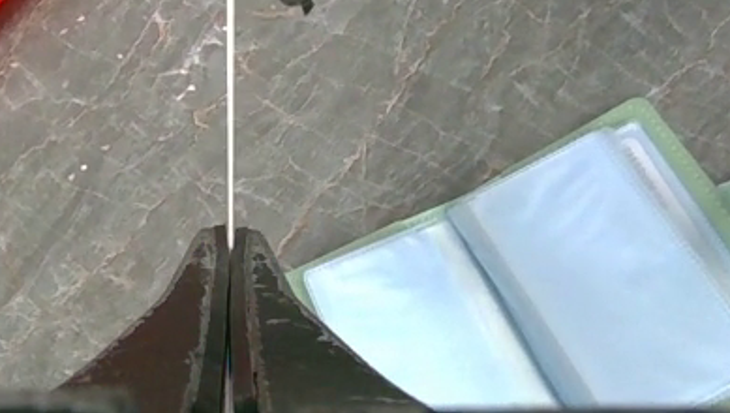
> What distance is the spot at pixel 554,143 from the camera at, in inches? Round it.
Depth: 12 inches.
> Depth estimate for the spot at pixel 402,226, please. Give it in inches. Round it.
The camera is 12 inches from the spot at pixel 402,226.
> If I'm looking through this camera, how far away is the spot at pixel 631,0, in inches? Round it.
It's about 13 inches away.
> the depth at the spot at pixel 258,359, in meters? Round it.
Depth: 0.09 meters.
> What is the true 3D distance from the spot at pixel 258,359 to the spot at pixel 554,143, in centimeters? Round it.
Best guess: 24 centimeters.
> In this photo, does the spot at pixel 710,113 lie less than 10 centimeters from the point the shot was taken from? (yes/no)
no
